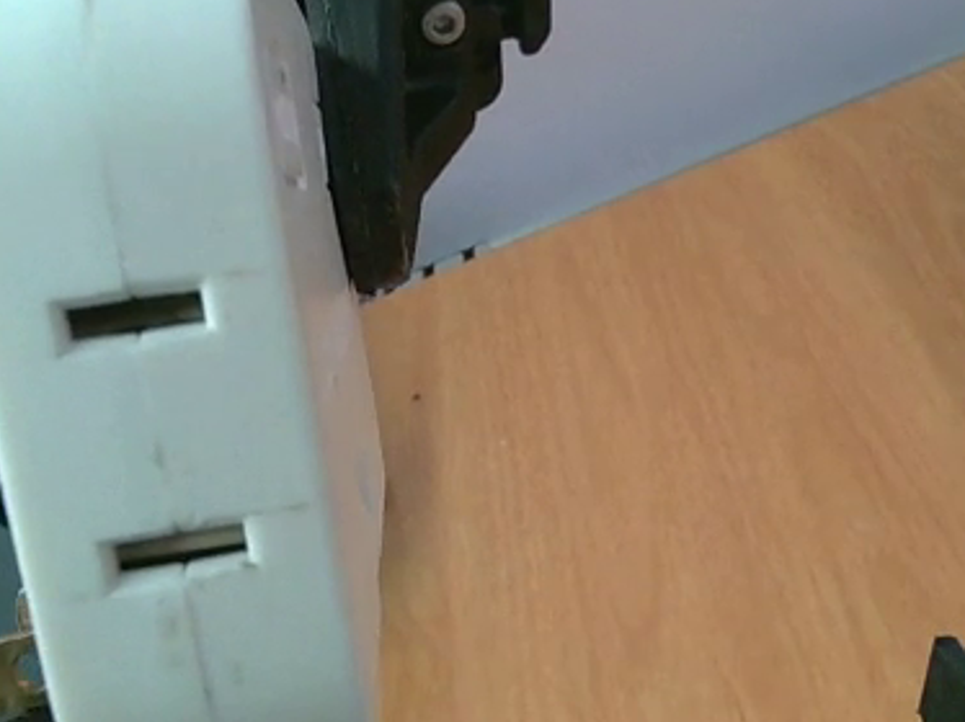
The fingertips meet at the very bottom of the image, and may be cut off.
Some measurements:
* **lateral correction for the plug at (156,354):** Left
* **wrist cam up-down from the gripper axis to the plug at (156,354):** Up by 4.9 centimeters
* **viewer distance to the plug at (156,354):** 5.2 centimeters
